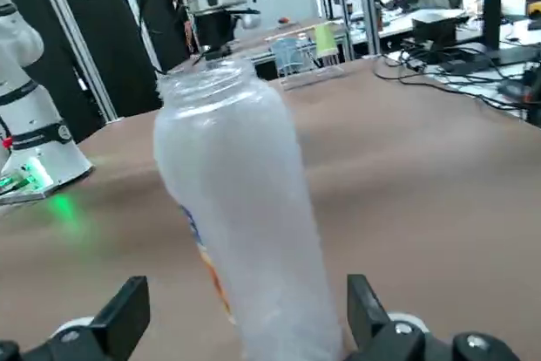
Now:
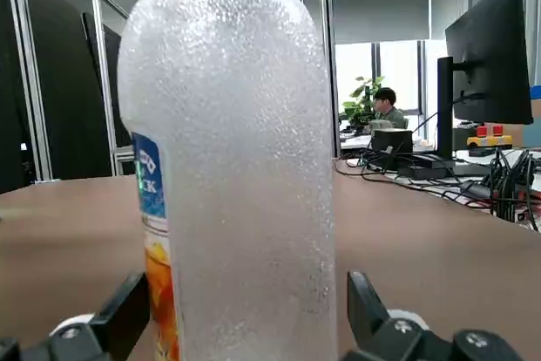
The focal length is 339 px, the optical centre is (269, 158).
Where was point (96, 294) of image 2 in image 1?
[182, 232]
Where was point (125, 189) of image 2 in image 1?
hidden
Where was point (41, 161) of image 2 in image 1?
[104, 104]
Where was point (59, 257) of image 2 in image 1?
[148, 201]
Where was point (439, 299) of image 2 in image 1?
[441, 219]
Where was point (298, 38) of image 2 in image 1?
[272, 134]
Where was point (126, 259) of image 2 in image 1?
hidden
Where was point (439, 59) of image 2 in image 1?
out of view
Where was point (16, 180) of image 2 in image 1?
[88, 120]
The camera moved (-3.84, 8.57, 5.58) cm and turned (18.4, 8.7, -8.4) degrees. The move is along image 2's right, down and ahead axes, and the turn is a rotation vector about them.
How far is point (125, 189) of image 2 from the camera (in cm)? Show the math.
Same point in image 1: hidden, so can't triangulate
Depth ~ 98.8 cm
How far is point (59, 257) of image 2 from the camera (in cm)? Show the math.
Same point in image 1: (148, 201)
Lens distortion: small
With the camera's turn undone = (148, 201) rotated by (-18.4, -8.7, 8.4) degrees = (56, 302)
Shift in y = 302 - 257 = 45 px
Pixels from centre = 302 - 158 = 144 px
Depth = (focal length * move down - pixels from centre * move ahead) / shift = (339 * 8.57 - 144 * 5.58) / 45 = (2905.23 - 803.52) / 45 = 2101.71 / 45 = 46.7 cm
